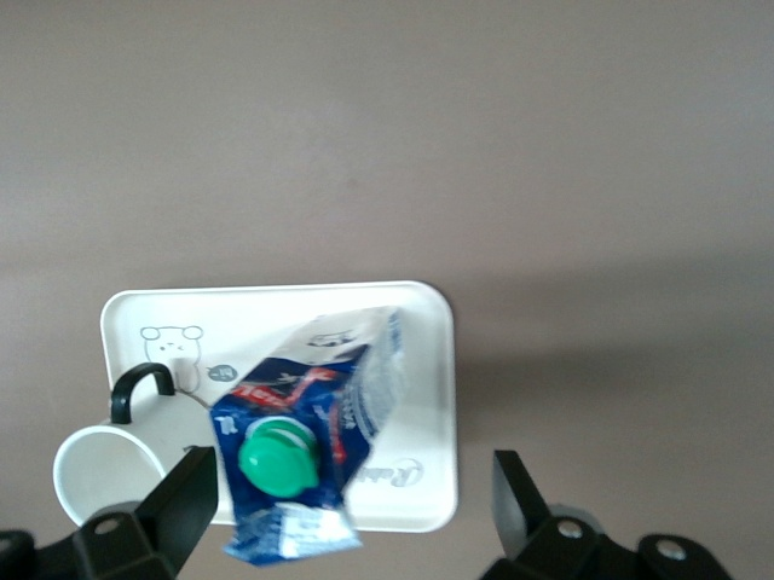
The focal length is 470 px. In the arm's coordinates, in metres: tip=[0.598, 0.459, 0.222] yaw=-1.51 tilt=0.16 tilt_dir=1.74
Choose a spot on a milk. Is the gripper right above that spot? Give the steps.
Milk: pixel (307, 423)
Going straight down, the gripper lands at: (416, 328)
Gap right in the picture ~ -0.021 m
Gap up in the picture ~ 0.009 m (measured parallel to the ground, though from here the point appears below the landing spot)
Picture right, in the arm's axes = (cos(yaw), sin(yaw)) = (cos(-1.51), sin(-1.51)) = (0.061, -0.998)
Picture up, in the arm's axes = (-sin(yaw), cos(yaw)) = (0.998, 0.061)
Move = gap right * picture right + gap up * picture up = -0.021 * (0.061, -0.998) + 0.009 * (0.998, 0.061) = (0.008, 0.022) m
New position = tip + move = (0.598, 0.459) + (0.008, 0.022) = (0.606, 0.481) m
Length of the move = sqrt(0.008**2 + 0.022**2) = 0.023 m
Lined up (within 0.02 m)? 0.023 >= 0.02, so no
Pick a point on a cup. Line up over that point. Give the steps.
Cup: pixel (107, 473)
Going straight down, the gripper lands at: (416, 328)
Gap right in the picture ~ -0.263 m
Gap up in the picture ~ -0.124 m
Picture right, in the arm's axes = (cos(yaw), sin(yaw)) = (cos(-1.51), sin(-1.51)) = (0.061, -0.998)
Picture up, in the arm's axes = (-sin(yaw), cos(yaw)) = (0.998, 0.061)
Move = gap right * picture right + gap up * picture up = -0.263 * (0.061, -0.998) + (-0.124) * (0.998, 0.061) = (-0.140, 0.255) m
New position = tip + move = (0.598, 0.459) + (-0.140, 0.255) = (0.458, 0.714) m
Length of the move = sqrt((-0.140)**2 + 0.255**2) = 0.291 m
Already lined up (within 0.02 m)? 0.291 >= 0.02, so no
